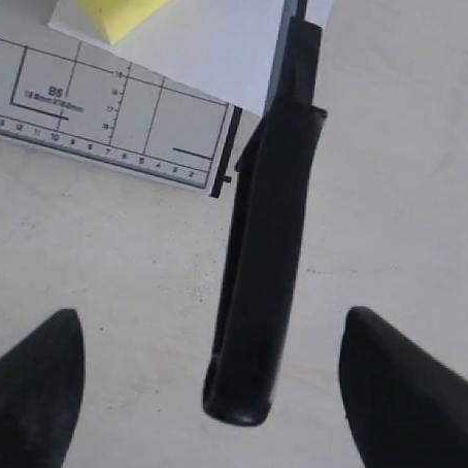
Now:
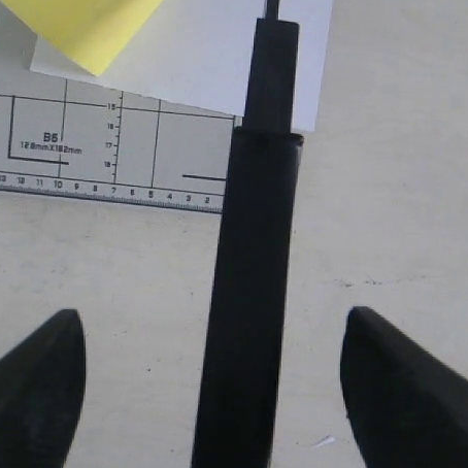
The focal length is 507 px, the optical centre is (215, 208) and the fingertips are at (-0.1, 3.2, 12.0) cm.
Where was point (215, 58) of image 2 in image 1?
[220, 49]
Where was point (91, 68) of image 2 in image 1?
[110, 35]
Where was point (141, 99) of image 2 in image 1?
[147, 73]
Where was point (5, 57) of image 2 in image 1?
[24, 8]
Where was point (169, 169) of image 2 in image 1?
[162, 141]
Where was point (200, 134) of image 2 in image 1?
[194, 114]
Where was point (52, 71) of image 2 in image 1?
[69, 31]
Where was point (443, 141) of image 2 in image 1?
[390, 153]
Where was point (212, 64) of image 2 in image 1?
[217, 54]
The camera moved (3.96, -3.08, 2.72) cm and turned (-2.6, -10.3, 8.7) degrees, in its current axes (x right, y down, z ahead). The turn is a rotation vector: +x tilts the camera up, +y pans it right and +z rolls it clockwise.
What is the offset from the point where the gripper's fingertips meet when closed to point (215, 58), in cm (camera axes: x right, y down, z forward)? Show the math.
In image 1: (220, 49)
Lens distortion: small
Corrected for the turn = (220, 49) rotated by (2.6, 10.3, -8.7) degrees = (286, 15)
Shift in x = 286 - 215 = 71 px
Pixels from centre = 286 - 215 = 71 px
Depth = (focal length * move right - pixels from centre * move ahead) / shift = (507 * 3.96 - 71 * 2.72) / 71 = (2007.72 - 193.12) / 71 = 1814.6 / 71 = 25.6 cm
Right of the camera = (x - centre x) * depth / focal length = (215 - 215) * 25.6 / 507 = 0.0 cm
Down from the camera = (y - centre y) * depth / focal length = (58 - 208) * 25.6 / 507 = -7.6 cm
From the fingertips = (right, down, depth) - fingertips = (0.0, -7.6, 25.6) - (-0.1, 3.2, 12.0) = (0.1, -10.8, 13.6) cm
If I closed now, would that point be between the fingertips? no
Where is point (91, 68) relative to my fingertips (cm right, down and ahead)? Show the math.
In image 1: (110, 35)
Lens distortion: small
Corrected for the turn = (110, 35) rotated by (2.6, 10.3, -8.7) degrees = (175, 25)
Shift in x = 175 - 91 = 84 px
Pixels from centre = 175 - 215 = -40 px
Depth = (focal length * move right - pixels from centre * move ahead) / shift = (507 * 3.96 - (-40) * 2.72) / 84 = (2007.72 - (-108.8)) / 84 = 2116.52 / 84 = 25.2 cm
Right of the camera = (x - centre x) * depth / focal length = (91 - 215) * 25.2 / 507 = -6.2 cm
Down from the camera = (y - centre y) * depth / focal length = (68 - 208) * 25.2 / 507 = -7.0 cm
From the fingertips = (right, down, depth) - fingertips = (-6.2, -7.0, 25.2) - (-0.1, 3.2, 12.0) = (-6.1, -10.2, 13.2) cm
If I closed now, would that point be between the fingertips? no
